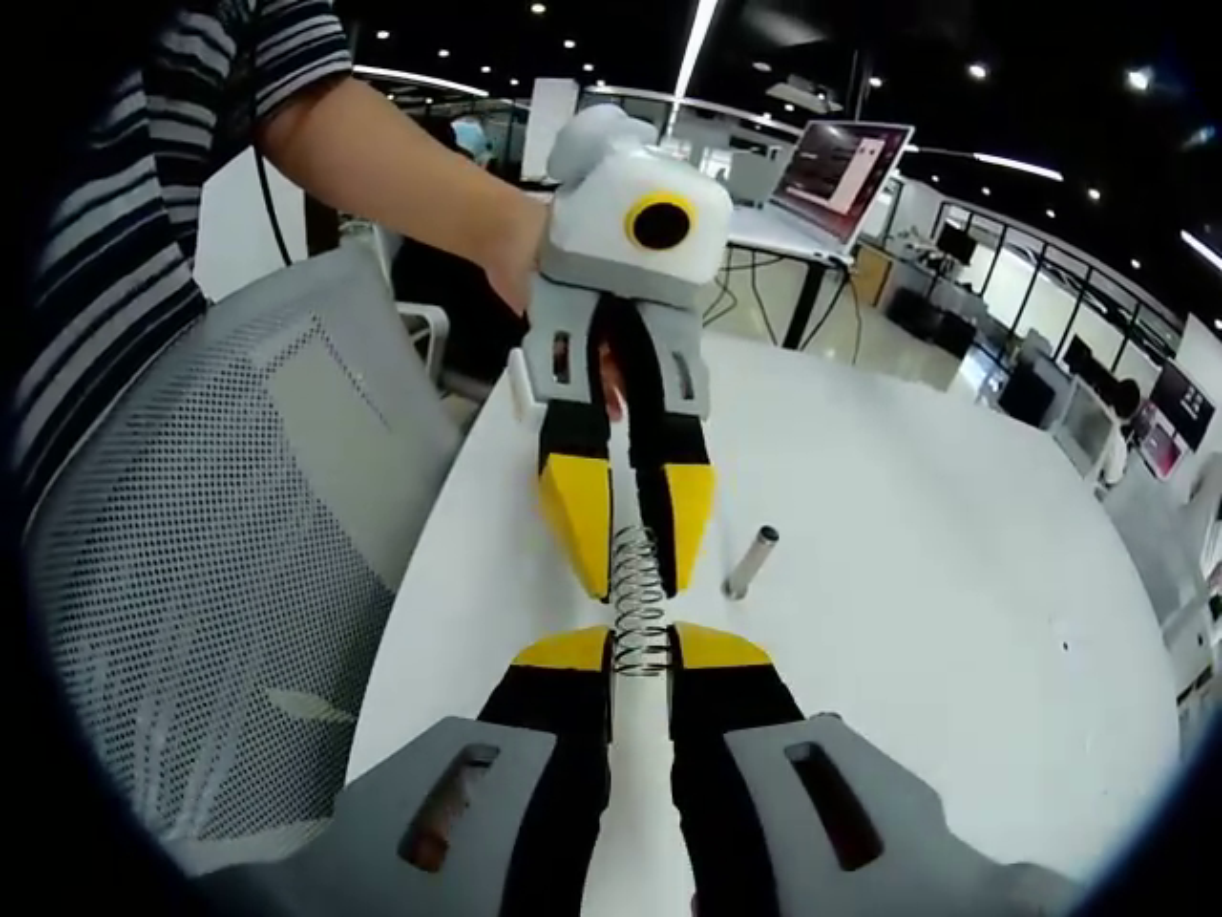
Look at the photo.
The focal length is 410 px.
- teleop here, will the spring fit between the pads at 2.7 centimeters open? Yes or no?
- yes
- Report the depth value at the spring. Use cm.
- 11.5 centimeters
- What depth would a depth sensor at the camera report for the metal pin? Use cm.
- 22.5 centimeters
